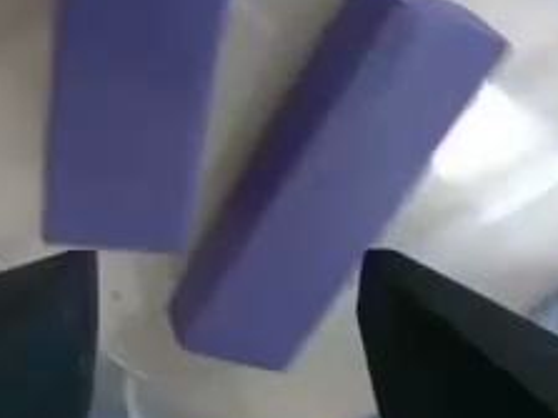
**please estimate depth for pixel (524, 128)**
It's about 17 centimetres away.

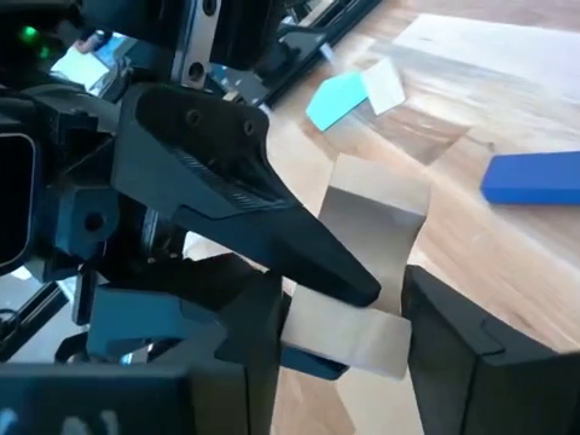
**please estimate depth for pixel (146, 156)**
It's about 11 centimetres away.

